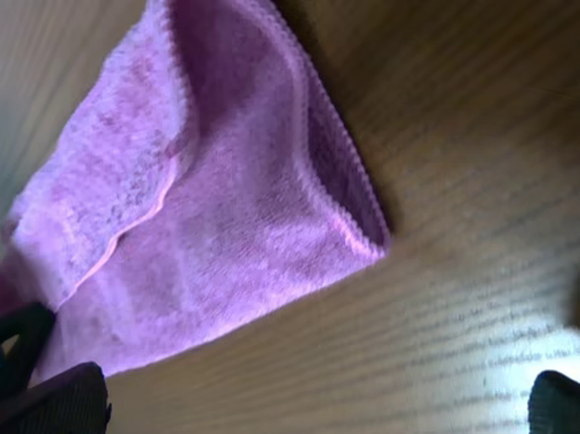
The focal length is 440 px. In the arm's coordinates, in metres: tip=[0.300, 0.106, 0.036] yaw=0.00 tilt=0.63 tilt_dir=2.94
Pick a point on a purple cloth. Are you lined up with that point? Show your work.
Purple cloth: pixel (197, 213)
Spot straight below the gripper: (412, 313)
Offset right in the picture ≈ -0.085 m
Offset up in the picture ≈ 0.021 m
Picture right, in the arm's axes = (cos(yaw), sin(yaw)) = (cos(0.00), sin(0.00)) = (1.000, 0.000)
Picture up, in the arm's axes = (-sin(yaw), cos(yaw)) = (0.000, 1.000)
Move = offset right × picture right + offset up × picture up = -0.085 × (1.000, 0.000) + 0.021 × (0.000, 1.000) = (-0.085, 0.021) m
Goal = tip + move = (0.300, 0.106) + (-0.085, 0.021) = (0.215, 0.127) m
Length of the move = √((-0.085)² + 0.021²) = 0.088 m
Lined up (within 0.02 m)? 0.088 ≥ 0.02, so no
